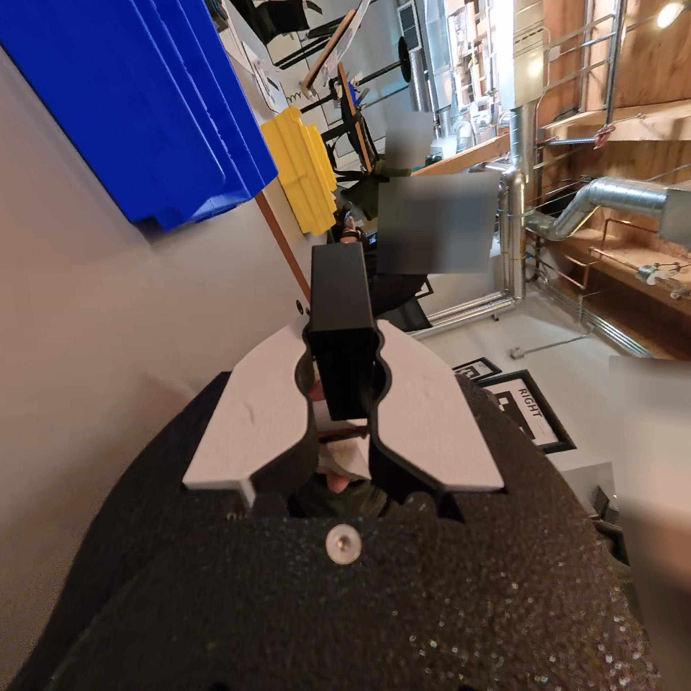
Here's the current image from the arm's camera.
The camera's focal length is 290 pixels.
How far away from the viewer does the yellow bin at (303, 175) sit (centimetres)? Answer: ~75.2 cm
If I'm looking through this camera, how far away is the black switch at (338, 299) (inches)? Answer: ~4.6 in
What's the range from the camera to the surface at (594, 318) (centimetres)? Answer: ~310.2 cm
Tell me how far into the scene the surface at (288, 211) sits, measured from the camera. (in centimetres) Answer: ~76.2 cm
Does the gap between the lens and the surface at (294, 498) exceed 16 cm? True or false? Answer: True
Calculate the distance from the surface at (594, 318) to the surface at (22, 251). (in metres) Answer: ~4.098 m
